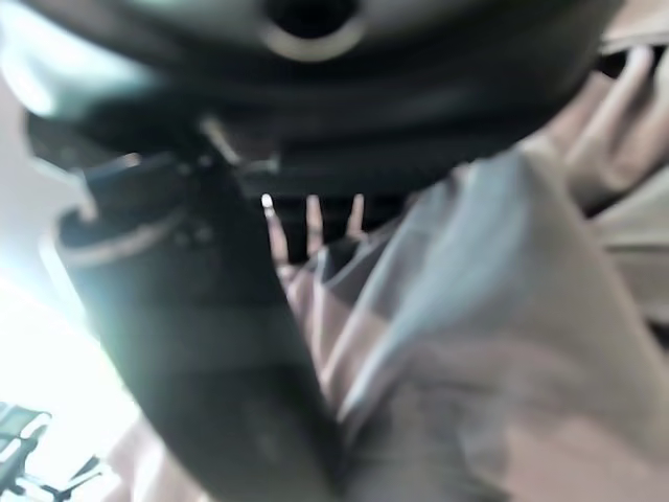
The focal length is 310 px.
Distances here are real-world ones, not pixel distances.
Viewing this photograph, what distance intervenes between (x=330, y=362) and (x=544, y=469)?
62 mm

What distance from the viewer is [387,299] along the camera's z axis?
11.2 cm

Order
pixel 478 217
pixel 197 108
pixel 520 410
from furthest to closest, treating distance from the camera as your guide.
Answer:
1. pixel 478 217
2. pixel 520 410
3. pixel 197 108

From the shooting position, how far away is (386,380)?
94 mm

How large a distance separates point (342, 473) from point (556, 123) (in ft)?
0.513

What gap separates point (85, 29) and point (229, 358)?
53mm

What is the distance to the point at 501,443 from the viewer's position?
0.077m

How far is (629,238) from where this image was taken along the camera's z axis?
95mm

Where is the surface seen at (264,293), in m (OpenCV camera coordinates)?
(-0.013, 0.006, 0.060)

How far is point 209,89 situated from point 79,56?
1.8 centimetres

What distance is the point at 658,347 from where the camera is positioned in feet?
0.223

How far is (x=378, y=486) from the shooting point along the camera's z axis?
85 millimetres

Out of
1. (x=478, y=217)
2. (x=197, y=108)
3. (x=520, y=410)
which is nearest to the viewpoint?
(x=197, y=108)

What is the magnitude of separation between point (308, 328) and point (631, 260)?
0.097 metres

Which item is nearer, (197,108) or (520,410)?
(197,108)

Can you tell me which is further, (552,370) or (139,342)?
(552,370)

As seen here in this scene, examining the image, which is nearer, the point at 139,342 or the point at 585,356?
the point at 139,342

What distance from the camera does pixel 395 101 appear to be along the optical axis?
57mm

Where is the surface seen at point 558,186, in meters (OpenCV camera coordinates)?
(0.074, -0.025, 0.104)

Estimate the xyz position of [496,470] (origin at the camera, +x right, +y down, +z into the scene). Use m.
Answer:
(0.039, 0.050, 0.075)

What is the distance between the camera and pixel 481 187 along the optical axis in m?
0.115

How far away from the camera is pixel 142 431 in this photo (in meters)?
0.196

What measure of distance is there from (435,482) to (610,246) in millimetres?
88
